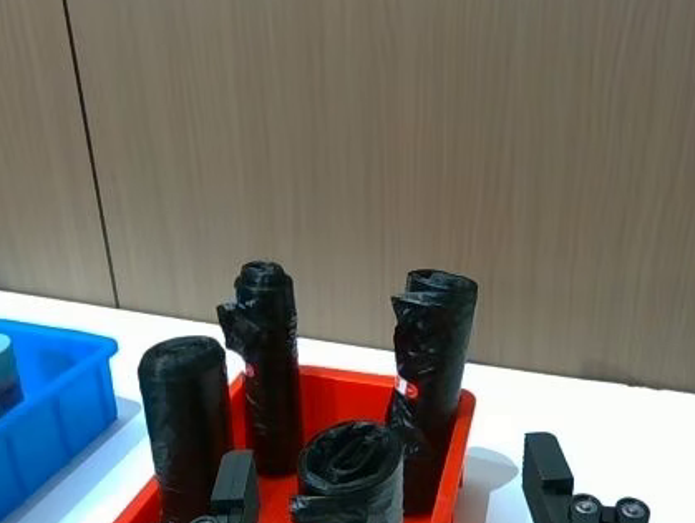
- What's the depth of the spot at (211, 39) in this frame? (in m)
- 0.61 m
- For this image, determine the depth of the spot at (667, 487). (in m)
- 0.47 m
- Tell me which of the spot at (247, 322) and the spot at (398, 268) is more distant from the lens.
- The spot at (398, 268)
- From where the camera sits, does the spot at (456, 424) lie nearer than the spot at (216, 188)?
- Yes
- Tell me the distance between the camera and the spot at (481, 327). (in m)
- 0.62 m
